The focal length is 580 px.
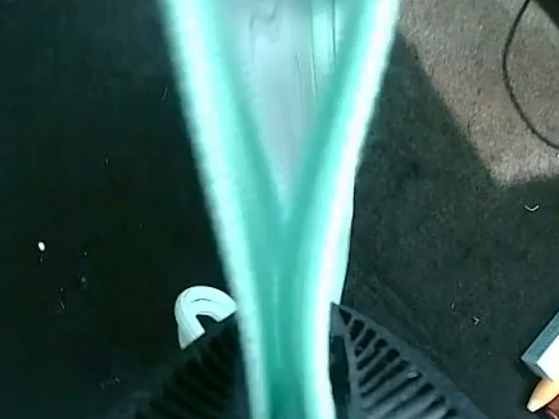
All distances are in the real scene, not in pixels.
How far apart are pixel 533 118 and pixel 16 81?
0.293m

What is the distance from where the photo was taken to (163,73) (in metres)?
0.306

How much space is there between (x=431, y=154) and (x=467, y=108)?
0.038m

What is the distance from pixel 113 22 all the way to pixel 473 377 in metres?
0.277

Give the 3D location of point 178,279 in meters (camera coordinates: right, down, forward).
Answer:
(-0.051, 0.036, 0.297)

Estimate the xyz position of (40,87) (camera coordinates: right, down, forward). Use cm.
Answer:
(-11.7, -6.0, 29.6)

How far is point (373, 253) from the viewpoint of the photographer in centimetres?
32.5

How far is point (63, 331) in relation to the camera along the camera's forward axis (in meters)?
0.286

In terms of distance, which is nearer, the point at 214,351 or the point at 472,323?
the point at 214,351

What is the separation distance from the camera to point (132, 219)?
0.294 m

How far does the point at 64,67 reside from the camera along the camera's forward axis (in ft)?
0.984

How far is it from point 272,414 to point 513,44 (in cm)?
32.1

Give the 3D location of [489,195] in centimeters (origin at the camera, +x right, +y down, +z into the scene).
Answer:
(12.7, -0.9, 34.5)

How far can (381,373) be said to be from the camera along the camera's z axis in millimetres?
100

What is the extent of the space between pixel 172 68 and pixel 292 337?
0.227 m

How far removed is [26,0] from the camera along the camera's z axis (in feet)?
0.982

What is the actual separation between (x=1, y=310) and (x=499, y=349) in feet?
0.877

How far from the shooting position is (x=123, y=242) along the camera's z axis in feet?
0.961

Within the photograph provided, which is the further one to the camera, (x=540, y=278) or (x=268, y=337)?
(x=540, y=278)

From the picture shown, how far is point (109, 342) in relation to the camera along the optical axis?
11.38 inches

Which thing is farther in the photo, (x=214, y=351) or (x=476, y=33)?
(x=476, y=33)
